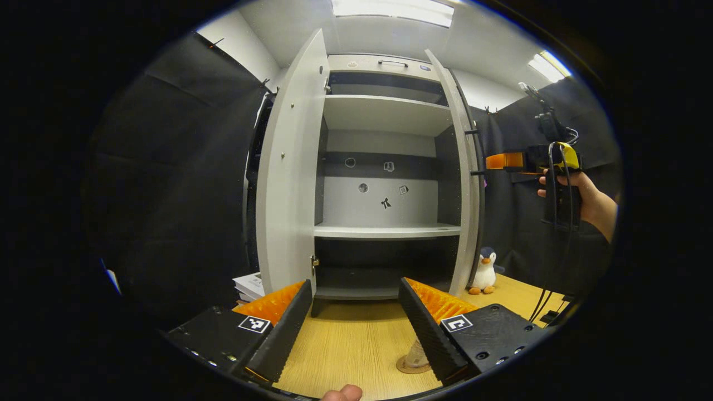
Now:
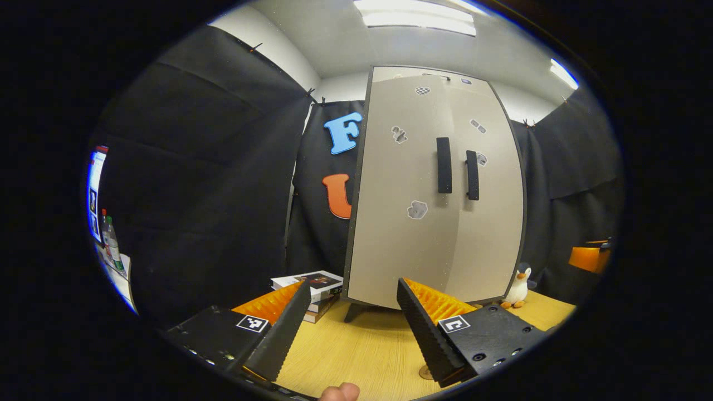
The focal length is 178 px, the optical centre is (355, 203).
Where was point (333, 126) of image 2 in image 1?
hidden
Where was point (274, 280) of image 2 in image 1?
[235, 280]
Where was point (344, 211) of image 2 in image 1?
hidden
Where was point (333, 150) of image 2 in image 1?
hidden
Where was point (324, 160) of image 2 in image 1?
hidden
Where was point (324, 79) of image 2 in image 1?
[282, 69]
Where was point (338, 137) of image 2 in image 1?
hidden
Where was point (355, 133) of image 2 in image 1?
hidden
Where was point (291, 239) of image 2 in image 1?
[250, 235]
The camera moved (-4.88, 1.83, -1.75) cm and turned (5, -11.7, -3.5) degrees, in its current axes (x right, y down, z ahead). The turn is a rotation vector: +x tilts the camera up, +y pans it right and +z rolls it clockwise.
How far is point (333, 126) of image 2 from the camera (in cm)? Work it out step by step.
Same point in image 1: hidden, so can't triangulate
Depth by eye ~ 107.5 cm
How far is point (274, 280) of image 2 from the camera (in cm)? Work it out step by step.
Same point in image 1: (235, 280)
Lens distortion: too large to triangulate
Depth by eye ~ 50.0 cm
